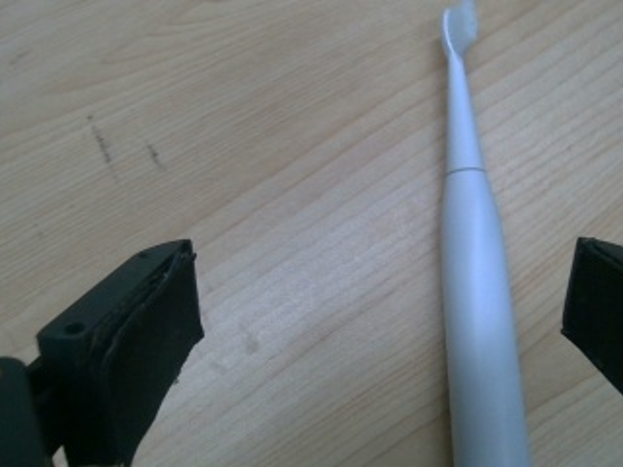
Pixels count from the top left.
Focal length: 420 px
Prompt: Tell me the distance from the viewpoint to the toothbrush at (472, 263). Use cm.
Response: 15.5 cm.

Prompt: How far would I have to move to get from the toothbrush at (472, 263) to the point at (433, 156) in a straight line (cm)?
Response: 5.7 cm.

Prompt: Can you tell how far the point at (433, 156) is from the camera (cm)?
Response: 18.7 cm.

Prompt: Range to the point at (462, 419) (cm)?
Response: 14.6 cm.

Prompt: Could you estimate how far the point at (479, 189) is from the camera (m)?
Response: 0.161 m.

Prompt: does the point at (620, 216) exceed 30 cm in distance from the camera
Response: Nope.

